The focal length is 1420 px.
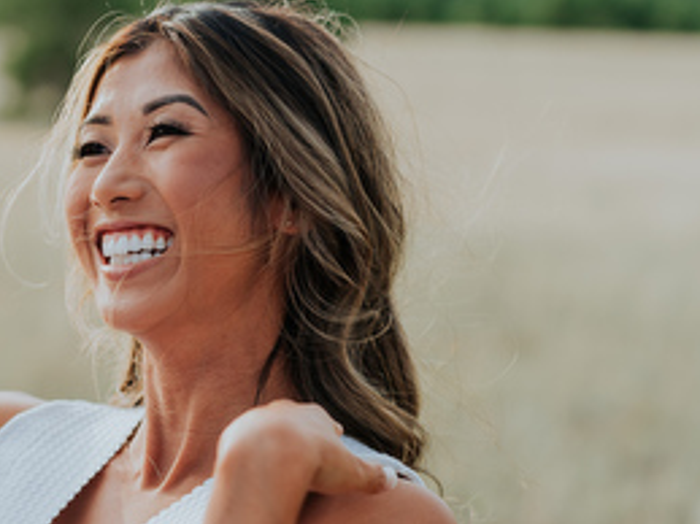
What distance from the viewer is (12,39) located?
32.7 meters

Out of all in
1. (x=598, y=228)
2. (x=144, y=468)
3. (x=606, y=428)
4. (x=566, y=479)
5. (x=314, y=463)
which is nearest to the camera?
(x=314, y=463)

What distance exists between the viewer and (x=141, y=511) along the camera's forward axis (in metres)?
2.11

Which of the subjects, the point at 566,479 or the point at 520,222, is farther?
the point at 520,222

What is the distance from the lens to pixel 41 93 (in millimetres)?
32427

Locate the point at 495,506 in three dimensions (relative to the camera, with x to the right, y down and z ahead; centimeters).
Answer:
(69, 117, 686)

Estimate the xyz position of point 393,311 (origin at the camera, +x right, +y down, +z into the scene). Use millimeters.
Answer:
(71, 83, 2380)

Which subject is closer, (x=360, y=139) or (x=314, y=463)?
(x=314, y=463)

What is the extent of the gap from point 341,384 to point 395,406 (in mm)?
125

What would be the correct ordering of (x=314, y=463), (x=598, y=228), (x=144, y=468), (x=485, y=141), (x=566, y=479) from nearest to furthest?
(x=314, y=463) < (x=144, y=468) < (x=566, y=479) < (x=598, y=228) < (x=485, y=141)

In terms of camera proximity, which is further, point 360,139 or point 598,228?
point 598,228

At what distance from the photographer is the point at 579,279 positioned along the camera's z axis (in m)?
13.8

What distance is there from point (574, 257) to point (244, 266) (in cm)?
1343

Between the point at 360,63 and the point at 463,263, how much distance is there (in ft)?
1.59

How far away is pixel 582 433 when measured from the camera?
8.61 metres

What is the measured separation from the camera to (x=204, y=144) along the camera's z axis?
2172 mm

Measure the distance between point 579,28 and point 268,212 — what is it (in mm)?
55349

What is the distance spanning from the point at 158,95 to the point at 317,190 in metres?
0.29

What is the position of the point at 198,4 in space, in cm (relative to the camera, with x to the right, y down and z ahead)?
(-24, -40, 225)

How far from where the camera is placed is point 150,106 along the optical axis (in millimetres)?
2192

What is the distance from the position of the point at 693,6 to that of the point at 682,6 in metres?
0.40

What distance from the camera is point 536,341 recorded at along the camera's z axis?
1109 cm

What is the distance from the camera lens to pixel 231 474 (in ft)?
5.05
